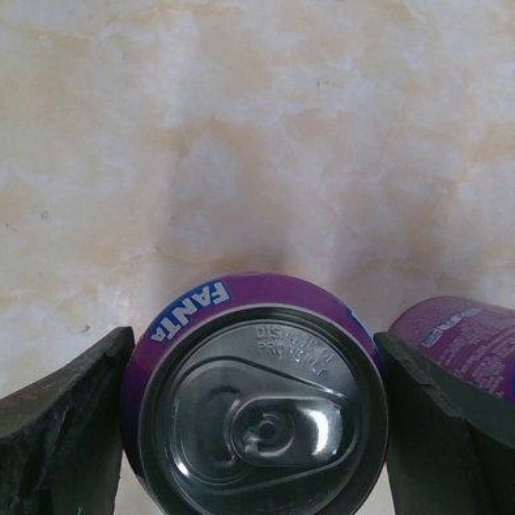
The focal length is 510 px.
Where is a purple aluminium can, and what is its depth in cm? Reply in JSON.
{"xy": [255, 428], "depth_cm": 10.7}
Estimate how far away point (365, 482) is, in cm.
11.1
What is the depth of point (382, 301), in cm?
23.5
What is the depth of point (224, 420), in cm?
10.7
